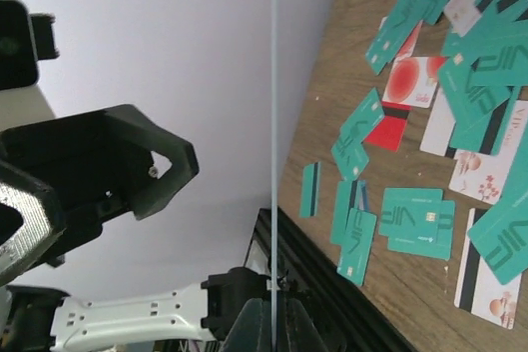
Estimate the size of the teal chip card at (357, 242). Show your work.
True span ≈ 8.7 cm
Edge pixels: (349, 280), (364, 211)
Apparent span = sqrt((364 - 349)^2 + (280 - 211)^2) = 71 px
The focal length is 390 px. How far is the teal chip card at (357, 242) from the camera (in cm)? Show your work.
Depth = focal length * true span / apparent span = 390 * 8.7 / 71 = 47.8 cm
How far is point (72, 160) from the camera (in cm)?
20.9
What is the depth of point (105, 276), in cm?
76.2
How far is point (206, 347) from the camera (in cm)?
99.5
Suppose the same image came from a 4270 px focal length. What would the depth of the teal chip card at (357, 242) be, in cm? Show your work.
Depth = focal length * true span / apparent span = 4270 * 8.7 / 71 = 523.2 cm
